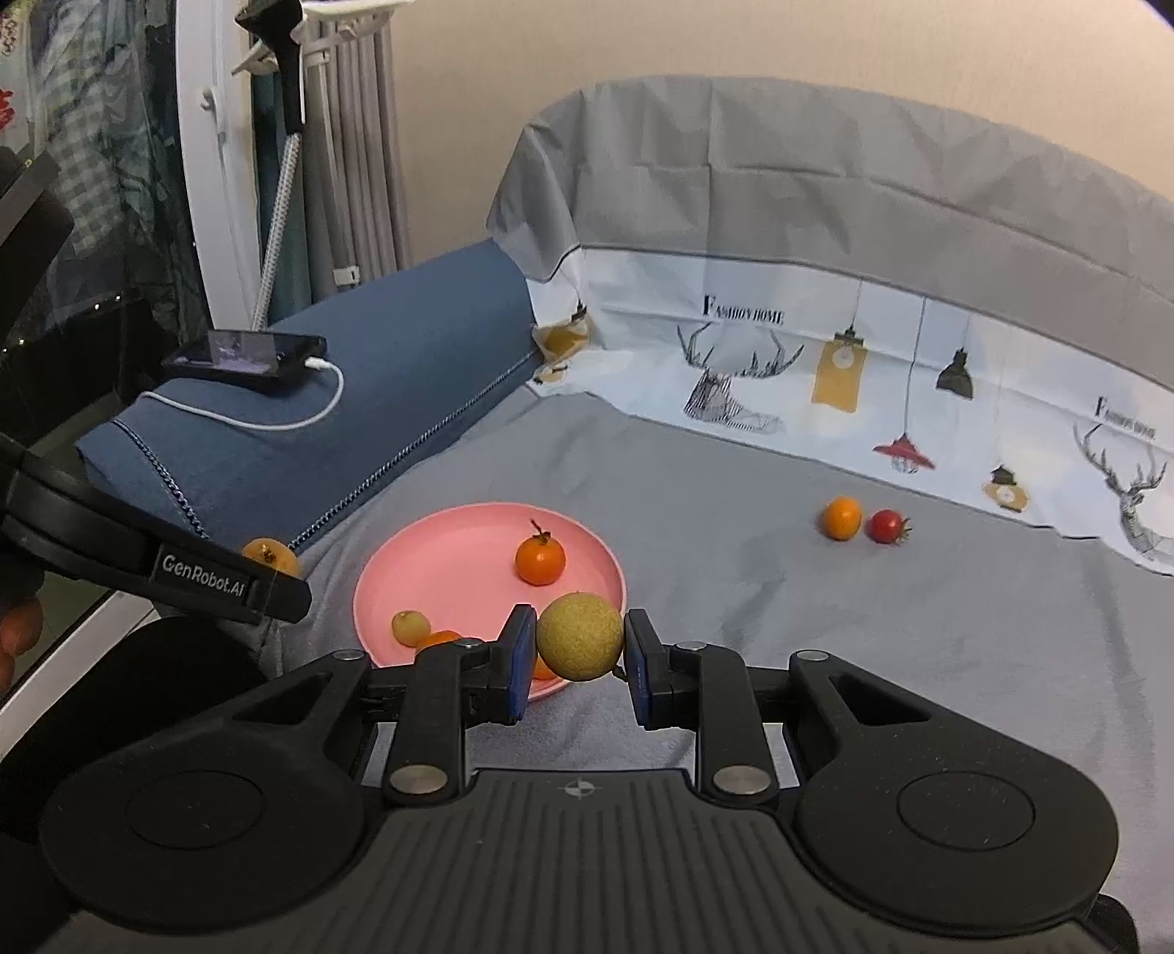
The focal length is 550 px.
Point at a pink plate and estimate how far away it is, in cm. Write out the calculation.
Location: (446, 568)
Edges: (353, 604), (605, 544)
Apparent size = √((605 - 353)² + (604 - 544)²) = 259 px
Physical size ≈ 19.7 cm
Distance = focal length × physical size / apparent size = 550 × 19.7 / 259 = 41.8 cm
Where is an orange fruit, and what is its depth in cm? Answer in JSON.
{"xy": [841, 518], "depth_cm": 45.4}
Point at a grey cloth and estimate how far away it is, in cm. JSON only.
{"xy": [1037, 634], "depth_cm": 34.1}
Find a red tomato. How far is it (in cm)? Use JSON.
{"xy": [886, 528], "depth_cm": 44.6}
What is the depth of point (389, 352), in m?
0.490
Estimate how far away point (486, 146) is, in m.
0.901
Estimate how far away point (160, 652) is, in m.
0.294
